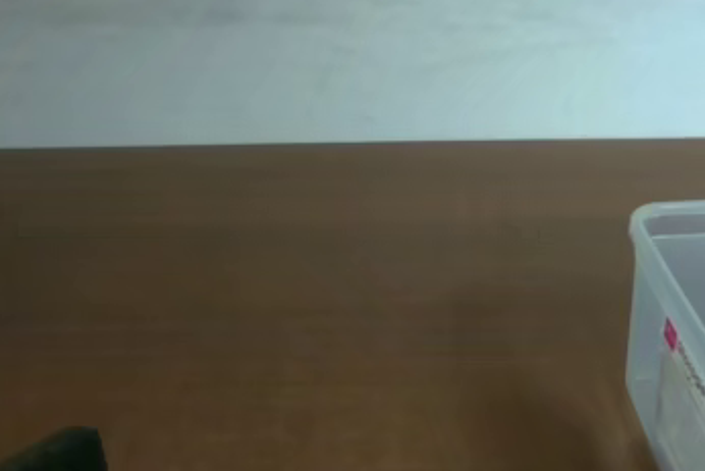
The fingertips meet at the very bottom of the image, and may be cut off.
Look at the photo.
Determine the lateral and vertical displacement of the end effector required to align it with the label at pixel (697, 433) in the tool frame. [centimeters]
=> 10.0 right / 10.3 down
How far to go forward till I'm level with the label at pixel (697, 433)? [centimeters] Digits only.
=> 11.2
